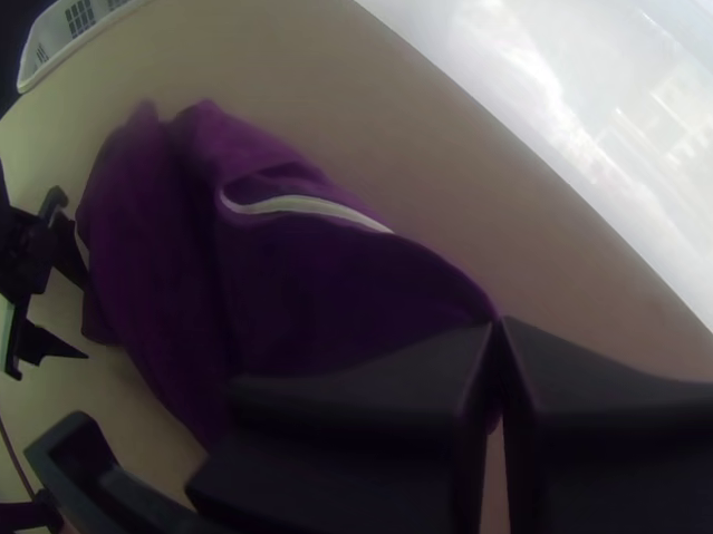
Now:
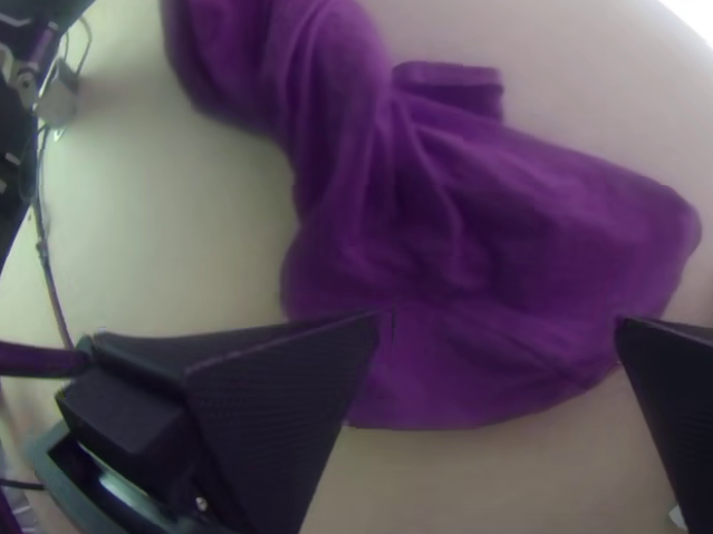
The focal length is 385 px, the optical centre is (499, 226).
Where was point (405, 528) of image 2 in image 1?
out of view
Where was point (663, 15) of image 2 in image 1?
[550, 186]
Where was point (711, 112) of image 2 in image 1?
[589, 308]
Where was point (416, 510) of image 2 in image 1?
out of view
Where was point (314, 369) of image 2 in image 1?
on the gripper
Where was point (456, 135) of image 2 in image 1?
hidden
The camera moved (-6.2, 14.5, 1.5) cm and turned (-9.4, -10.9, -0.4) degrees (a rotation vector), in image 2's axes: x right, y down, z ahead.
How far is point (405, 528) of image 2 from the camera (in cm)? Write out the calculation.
Match in image 1: out of view, so can't triangulate
Estimated depth: about 20.1 cm
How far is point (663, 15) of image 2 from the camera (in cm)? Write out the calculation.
Match in image 1: (550, 186)
Lens distortion: too large to triangulate
Estimated depth: about 38.6 cm
